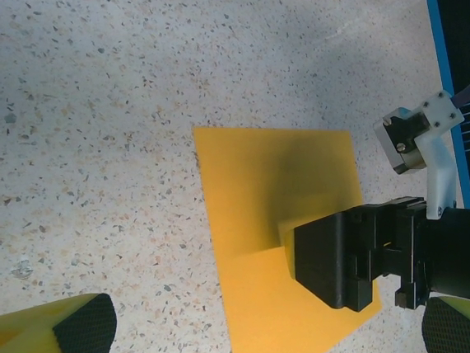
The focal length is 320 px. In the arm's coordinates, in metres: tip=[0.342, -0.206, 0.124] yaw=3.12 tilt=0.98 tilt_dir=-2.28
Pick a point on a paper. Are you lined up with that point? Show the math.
Paper: pixel (272, 181)
Spot straight below the gripper: (125, 289)
Error right in the image ≈ 0.108 m
Error up in the image ≈ 0.080 m
Image right, in the arm's axes = (cos(yaw), sin(yaw)) = (cos(3.12), sin(3.12)) = (-1.000, 0.022)
Image up, in the arm's axes = (-sin(yaw), cos(yaw)) = (-0.022, -1.000)
Move = error right * image right + error up * image up = 0.108 * (-1.000, 0.022) + 0.080 * (-0.022, -1.000) = (-0.110, -0.078) m
Goal = tip + move = (0.342, -0.206) + (-0.110, -0.078) = (0.232, -0.284) m
Distance to move = sqrt((-0.110)^2 + (-0.078)^2) = 0.135 m
Lined up (within 0.02 m)? 0.135 >= 0.02, so no
